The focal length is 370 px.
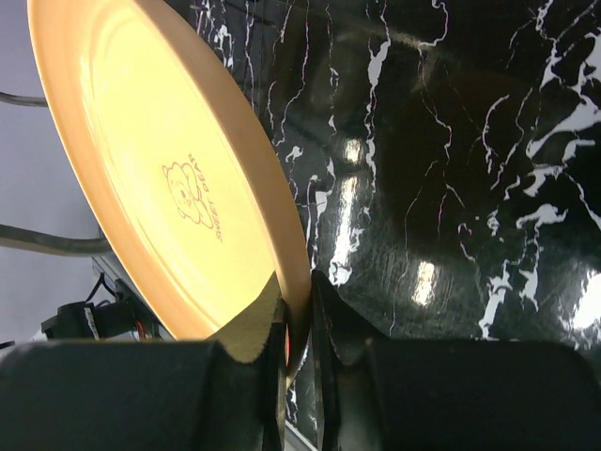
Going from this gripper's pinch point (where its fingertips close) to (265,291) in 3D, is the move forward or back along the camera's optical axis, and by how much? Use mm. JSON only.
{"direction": "back", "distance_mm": 36}

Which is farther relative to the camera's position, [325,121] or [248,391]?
[325,121]

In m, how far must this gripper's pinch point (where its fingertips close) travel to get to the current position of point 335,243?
0.152

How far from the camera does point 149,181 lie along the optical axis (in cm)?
21.6

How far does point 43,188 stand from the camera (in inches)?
31.69

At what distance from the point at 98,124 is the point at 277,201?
16.1 centimetres

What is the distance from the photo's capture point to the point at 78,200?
0.860m

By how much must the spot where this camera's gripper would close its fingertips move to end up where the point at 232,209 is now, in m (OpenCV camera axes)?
(-0.032, -0.028, 0.022)

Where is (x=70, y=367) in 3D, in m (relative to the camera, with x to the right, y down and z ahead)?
(-0.021, 0.012, 0.033)

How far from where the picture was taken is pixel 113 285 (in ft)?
2.613

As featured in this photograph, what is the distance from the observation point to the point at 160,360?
1.31 inches

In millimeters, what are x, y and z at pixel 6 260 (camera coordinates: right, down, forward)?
(-654, 69, 798)

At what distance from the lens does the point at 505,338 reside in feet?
0.696

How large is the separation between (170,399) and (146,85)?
169mm

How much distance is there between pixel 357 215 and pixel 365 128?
0.208 feet

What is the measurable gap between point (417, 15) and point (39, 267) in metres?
0.955

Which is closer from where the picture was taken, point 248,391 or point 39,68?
point 248,391

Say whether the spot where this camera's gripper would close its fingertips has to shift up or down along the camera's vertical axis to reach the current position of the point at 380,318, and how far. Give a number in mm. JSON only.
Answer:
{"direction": "down", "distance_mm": 48}

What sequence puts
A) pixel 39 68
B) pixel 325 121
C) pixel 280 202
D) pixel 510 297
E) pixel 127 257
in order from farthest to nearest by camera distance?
pixel 325 121, pixel 127 257, pixel 510 297, pixel 39 68, pixel 280 202

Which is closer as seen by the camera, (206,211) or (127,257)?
(206,211)

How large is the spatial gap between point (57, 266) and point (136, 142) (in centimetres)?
84.8

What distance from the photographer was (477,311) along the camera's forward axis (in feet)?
0.728

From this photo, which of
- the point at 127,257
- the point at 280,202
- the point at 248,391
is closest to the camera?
the point at 248,391

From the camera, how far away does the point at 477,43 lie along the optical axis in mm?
195

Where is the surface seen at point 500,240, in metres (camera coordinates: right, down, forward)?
(0.110, 0.006, 0.205)

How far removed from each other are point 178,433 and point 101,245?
0.384 metres

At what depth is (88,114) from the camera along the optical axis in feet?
0.670
